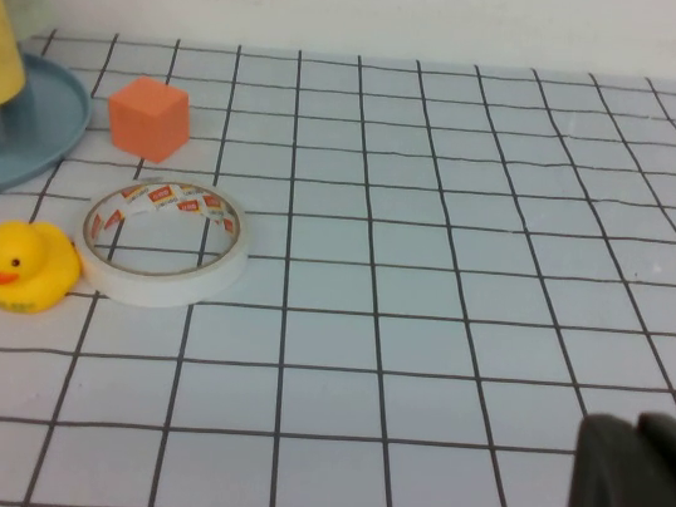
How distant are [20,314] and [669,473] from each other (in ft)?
1.173

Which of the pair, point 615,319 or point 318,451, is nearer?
point 318,451

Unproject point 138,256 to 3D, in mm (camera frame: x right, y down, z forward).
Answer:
(-114, 2, 434)

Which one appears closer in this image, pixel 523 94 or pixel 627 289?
pixel 627 289

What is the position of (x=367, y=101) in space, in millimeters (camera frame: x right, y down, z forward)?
(23, -121, 600)

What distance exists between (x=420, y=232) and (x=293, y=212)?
0.081 m

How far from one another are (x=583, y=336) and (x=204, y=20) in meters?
0.407

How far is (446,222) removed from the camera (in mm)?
491

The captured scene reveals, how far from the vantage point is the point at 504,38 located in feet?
2.155

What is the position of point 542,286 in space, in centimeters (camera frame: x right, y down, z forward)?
(12.1, 2.0, 45.5)

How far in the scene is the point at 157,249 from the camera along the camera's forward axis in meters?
0.440

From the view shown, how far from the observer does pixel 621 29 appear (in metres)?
0.655

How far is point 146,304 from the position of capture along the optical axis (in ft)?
1.319

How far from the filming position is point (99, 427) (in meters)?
0.343

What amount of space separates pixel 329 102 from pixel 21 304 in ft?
0.976

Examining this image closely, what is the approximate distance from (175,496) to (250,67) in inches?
15.48

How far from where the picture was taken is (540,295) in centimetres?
44.9

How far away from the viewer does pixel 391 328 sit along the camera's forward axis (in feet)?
1.354

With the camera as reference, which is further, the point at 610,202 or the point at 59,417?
the point at 610,202

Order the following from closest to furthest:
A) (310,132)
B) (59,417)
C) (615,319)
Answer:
(59,417), (615,319), (310,132)

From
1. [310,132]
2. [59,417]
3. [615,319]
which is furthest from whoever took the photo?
[310,132]

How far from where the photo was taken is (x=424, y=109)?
0.600m

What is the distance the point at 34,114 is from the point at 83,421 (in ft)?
0.890
